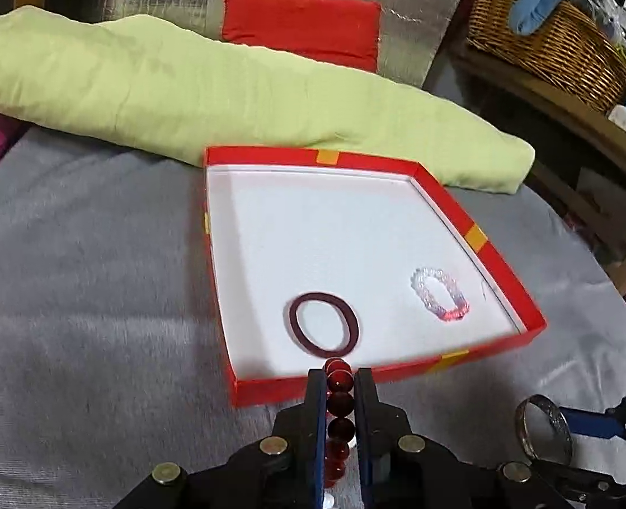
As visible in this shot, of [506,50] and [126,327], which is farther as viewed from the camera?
[506,50]

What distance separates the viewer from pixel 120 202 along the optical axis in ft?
0.921

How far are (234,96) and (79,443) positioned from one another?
34.4cm

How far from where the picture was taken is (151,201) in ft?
0.961

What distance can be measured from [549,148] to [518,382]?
3.171 ft

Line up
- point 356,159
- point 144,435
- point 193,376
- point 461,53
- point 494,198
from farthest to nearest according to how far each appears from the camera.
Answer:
point 461,53, point 494,198, point 356,159, point 193,376, point 144,435

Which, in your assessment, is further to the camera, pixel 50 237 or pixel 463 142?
pixel 463 142

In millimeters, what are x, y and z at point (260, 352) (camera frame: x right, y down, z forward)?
(-32, 59, 201)

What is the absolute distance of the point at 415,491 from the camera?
0.197 feet

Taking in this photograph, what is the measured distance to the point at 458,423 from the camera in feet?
0.633

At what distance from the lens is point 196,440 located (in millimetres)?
154

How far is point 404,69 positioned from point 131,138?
0.868 metres

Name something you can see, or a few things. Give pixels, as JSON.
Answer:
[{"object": "red bead bracelet", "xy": [339, 413]}]

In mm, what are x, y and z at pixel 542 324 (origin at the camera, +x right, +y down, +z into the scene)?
(202, 57, 250)

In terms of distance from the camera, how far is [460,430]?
18.9 cm

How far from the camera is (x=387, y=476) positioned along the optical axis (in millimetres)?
66

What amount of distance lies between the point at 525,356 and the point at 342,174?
277 mm

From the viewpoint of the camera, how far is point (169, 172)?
0.335 meters
